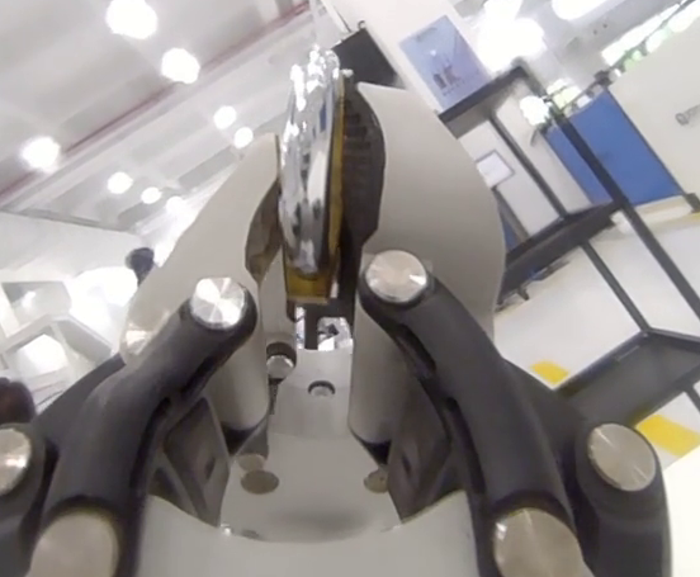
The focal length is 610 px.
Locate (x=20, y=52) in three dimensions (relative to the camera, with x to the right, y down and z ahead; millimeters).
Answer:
(-2103, -1453, 3551)

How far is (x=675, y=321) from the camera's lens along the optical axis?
8.953 feet

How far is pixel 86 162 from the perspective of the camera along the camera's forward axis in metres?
4.939

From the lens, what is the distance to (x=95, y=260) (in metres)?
5.720

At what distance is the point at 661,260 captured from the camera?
3.882 feet

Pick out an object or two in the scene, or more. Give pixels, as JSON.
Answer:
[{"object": "silvery key", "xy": [306, 140]}]

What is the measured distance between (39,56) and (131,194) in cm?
225.2

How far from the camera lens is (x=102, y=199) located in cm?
569.3

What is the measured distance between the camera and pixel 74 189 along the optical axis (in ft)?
17.568

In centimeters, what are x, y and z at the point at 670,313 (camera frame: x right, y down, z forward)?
(141.0, 11.3, 282.0)

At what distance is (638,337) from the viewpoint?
1.588 metres

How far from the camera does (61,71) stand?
3.934m
